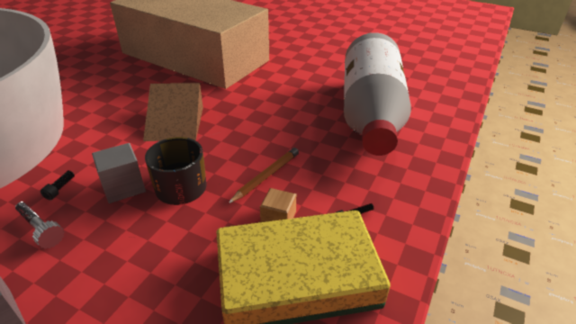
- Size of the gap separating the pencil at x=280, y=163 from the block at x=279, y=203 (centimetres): 2.2
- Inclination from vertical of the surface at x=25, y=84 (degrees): 6
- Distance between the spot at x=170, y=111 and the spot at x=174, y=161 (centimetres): 8.2
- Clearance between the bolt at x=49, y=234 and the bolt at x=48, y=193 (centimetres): 1.6
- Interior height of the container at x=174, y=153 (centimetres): 3.1
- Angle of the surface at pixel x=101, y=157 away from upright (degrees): 90
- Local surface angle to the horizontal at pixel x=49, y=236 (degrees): 90
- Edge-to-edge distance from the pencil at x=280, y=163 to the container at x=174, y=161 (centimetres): 2.8
